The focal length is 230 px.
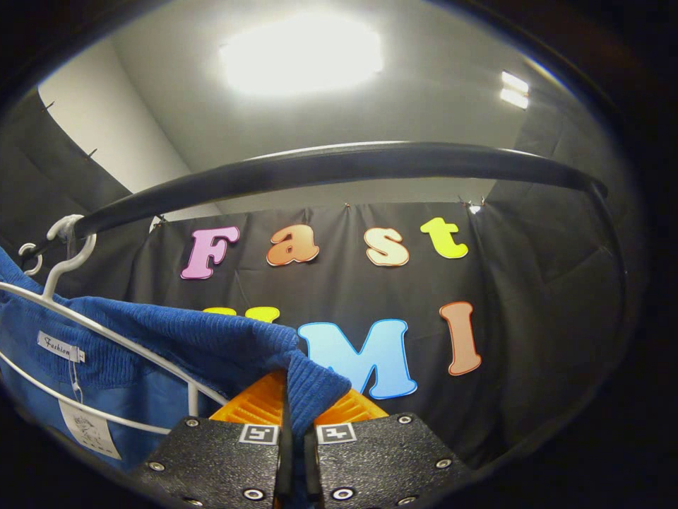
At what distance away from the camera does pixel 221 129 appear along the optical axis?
1.659m

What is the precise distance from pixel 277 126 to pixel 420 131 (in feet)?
4.554

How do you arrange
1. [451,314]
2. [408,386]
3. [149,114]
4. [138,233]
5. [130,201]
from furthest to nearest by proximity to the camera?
[149,114], [138,233], [451,314], [408,386], [130,201]

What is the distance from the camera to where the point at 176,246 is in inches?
37.32

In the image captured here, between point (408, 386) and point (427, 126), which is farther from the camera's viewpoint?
point (427, 126)

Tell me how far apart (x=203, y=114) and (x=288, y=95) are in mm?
828

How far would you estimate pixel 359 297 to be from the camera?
74.2 cm

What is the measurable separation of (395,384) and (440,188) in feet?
8.678

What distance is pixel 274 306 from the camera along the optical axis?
724mm

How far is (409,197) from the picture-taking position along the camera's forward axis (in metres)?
2.597

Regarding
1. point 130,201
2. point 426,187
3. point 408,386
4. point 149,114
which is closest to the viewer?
point 130,201

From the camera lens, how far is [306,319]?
2.239 ft

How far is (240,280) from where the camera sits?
32.05 inches

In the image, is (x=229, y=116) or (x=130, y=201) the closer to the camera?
(x=130, y=201)

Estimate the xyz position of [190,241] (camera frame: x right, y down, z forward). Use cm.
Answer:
(-74.8, -8.1, 97.3)

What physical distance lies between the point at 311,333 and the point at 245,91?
204.9cm

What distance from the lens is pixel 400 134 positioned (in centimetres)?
191.2

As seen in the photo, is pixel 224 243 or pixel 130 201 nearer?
pixel 130 201

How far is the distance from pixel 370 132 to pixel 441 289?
1.861 meters

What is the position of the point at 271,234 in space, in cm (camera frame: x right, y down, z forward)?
(-30.8, -10.7, 100.7)

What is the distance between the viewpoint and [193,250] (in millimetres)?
930

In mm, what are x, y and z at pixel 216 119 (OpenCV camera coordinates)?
(-1059, -1468, 1529)

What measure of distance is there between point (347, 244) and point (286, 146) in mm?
1698
